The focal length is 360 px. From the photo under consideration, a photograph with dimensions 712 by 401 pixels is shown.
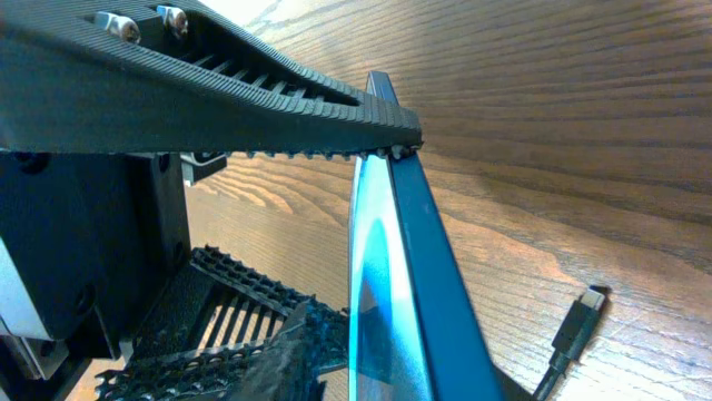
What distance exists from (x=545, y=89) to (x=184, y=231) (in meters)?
0.182

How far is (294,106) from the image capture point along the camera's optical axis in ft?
0.208

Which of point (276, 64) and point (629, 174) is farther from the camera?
point (629, 174)

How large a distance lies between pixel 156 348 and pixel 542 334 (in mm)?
157

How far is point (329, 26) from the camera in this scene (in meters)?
0.363

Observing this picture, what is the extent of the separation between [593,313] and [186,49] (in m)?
0.170

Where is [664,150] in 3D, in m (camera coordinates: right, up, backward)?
(0.124, 0.019, -0.141)

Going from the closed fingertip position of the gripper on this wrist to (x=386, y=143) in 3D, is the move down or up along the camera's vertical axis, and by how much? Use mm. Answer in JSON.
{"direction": "up", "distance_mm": 46}

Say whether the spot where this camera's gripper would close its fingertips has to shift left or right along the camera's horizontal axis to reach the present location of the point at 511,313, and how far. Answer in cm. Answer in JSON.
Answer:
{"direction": "right", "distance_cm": 7.8}

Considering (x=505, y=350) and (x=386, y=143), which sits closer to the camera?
(x=386, y=143)

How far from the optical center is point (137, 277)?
11.6 centimetres

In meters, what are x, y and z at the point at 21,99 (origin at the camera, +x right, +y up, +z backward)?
(-0.044, 0.013, -0.048)

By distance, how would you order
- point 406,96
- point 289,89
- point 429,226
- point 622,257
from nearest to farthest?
point 429,226 → point 289,89 → point 622,257 → point 406,96

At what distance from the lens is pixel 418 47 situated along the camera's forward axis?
0.849 ft

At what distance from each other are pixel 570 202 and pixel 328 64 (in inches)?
10.26

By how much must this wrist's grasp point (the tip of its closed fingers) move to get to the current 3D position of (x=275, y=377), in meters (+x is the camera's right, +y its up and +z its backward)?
(-0.014, 0.002, 0.029)

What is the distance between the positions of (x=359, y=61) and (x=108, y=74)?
0.935 ft

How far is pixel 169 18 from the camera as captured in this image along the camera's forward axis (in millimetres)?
77

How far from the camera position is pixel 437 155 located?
228 mm

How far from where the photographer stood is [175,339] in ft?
0.382

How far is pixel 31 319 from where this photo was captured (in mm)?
72

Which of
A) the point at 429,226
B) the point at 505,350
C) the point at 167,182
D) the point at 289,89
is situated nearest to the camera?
the point at 429,226

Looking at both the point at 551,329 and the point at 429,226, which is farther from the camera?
the point at 551,329

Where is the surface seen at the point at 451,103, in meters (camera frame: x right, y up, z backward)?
(0.062, 0.060, -0.227)

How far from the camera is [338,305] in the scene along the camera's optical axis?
275 millimetres

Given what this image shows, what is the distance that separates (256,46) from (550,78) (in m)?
0.158

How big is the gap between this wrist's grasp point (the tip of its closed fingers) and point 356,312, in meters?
0.017
